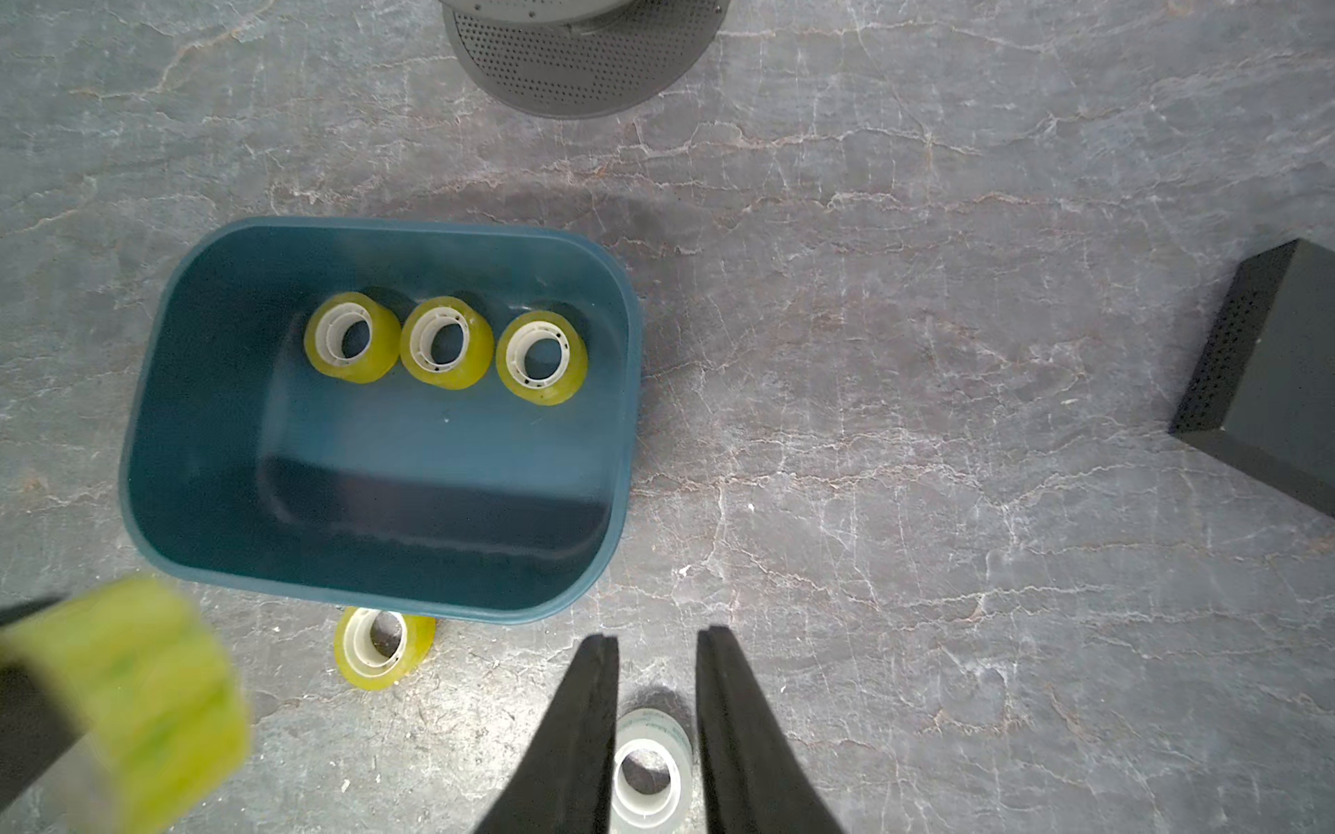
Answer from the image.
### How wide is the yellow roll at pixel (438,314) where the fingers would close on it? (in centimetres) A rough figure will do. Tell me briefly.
5 centimetres

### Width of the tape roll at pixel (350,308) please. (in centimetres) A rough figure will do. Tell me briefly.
I'd say 5 centimetres.

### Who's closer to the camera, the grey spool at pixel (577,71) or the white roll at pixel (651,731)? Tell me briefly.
The white roll is the nearer one.

